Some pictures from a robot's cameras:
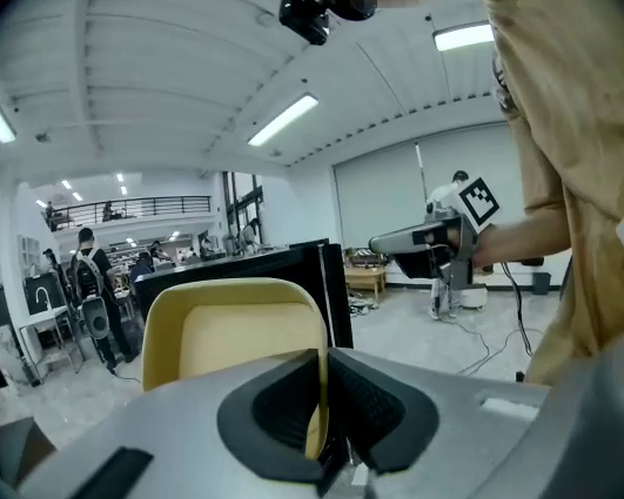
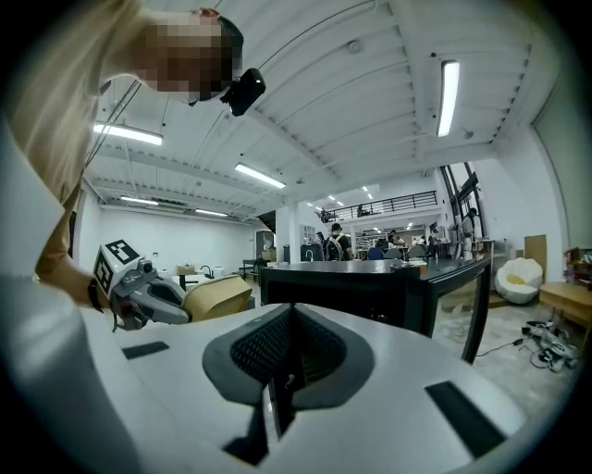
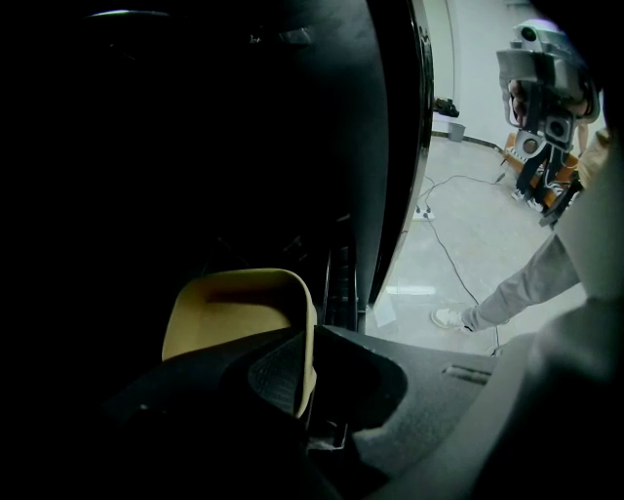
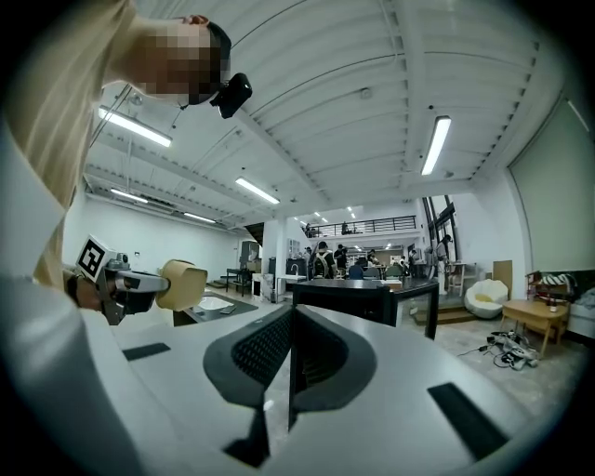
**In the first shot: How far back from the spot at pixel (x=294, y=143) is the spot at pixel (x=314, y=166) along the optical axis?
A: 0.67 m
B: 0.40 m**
A: 0.67 m

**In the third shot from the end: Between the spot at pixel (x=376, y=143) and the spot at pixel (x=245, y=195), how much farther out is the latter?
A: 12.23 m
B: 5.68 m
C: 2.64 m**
C: 2.64 m

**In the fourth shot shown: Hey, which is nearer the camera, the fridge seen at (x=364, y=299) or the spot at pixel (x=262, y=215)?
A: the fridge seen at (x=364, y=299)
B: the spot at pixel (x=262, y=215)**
A: the fridge seen at (x=364, y=299)

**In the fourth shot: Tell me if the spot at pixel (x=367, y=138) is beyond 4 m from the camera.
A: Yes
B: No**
B: No

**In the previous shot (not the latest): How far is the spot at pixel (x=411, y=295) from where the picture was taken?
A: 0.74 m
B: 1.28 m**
A: 0.74 m

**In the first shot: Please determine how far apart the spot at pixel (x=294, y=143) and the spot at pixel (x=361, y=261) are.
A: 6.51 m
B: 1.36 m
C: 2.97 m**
C: 2.97 m

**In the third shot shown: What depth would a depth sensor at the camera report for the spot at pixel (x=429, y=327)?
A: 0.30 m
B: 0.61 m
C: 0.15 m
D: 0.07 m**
B: 0.61 m

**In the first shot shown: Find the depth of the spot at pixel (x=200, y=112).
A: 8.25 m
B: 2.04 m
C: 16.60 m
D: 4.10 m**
B: 2.04 m

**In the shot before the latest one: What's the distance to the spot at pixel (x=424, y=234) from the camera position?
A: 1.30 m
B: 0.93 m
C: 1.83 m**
B: 0.93 m

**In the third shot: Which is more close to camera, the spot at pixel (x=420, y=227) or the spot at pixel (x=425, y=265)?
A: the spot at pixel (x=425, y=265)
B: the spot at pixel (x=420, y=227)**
A: the spot at pixel (x=425, y=265)

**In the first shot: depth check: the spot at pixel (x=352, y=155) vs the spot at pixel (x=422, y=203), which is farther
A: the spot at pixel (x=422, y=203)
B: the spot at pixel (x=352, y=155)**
B: the spot at pixel (x=352, y=155)

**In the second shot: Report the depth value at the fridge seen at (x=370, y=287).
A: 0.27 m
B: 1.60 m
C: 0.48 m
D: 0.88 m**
A: 0.27 m

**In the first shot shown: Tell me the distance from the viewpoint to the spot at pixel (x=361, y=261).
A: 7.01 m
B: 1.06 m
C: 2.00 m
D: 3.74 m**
D: 3.74 m

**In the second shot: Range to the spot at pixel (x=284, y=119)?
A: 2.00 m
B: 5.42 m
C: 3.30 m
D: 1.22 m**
A: 2.00 m

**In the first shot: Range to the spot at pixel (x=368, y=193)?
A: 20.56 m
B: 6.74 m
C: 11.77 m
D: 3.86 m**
D: 3.86 m

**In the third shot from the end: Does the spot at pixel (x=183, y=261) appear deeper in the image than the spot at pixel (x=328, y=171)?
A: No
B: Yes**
B: Yes

